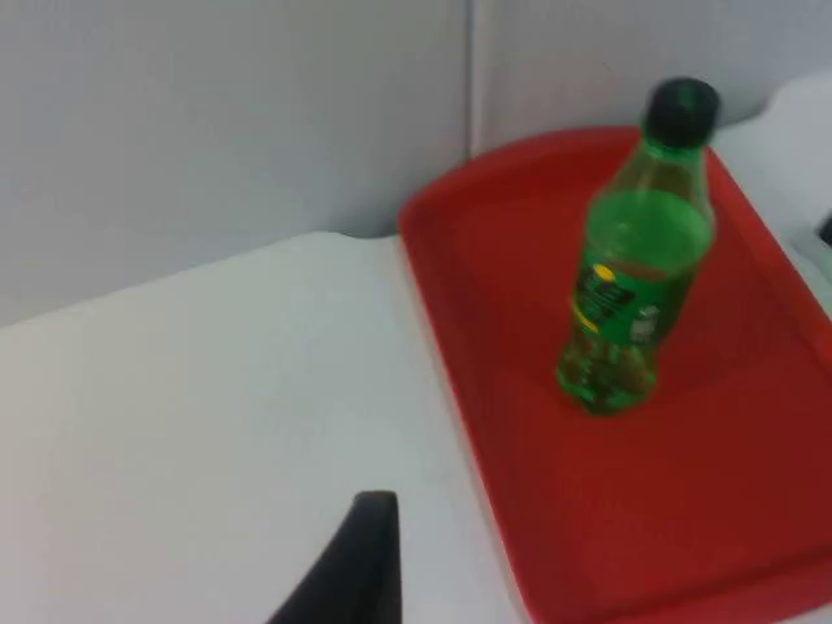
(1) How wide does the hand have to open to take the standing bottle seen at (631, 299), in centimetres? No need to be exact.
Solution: 6 cm
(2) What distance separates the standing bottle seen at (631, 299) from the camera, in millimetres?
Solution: 401 mm
